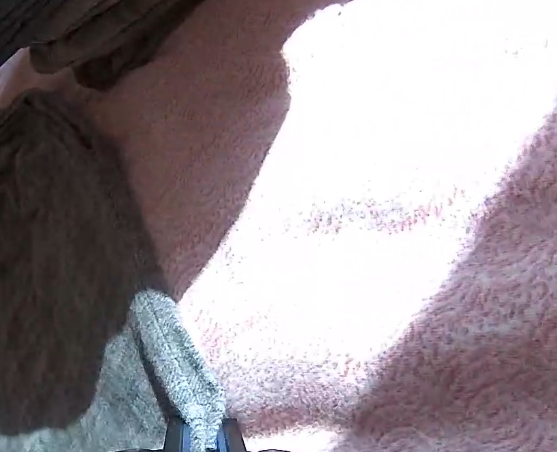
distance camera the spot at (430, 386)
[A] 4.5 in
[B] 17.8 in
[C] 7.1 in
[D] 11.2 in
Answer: A
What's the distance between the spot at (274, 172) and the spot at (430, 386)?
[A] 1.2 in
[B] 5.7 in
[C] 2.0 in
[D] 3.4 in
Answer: D
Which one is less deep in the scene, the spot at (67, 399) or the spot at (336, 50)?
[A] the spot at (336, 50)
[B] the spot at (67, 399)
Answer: A
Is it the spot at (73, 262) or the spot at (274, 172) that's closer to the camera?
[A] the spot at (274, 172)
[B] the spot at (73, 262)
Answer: A
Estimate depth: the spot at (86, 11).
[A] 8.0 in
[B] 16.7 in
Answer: A
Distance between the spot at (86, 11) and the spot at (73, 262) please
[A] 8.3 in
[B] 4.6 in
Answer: B
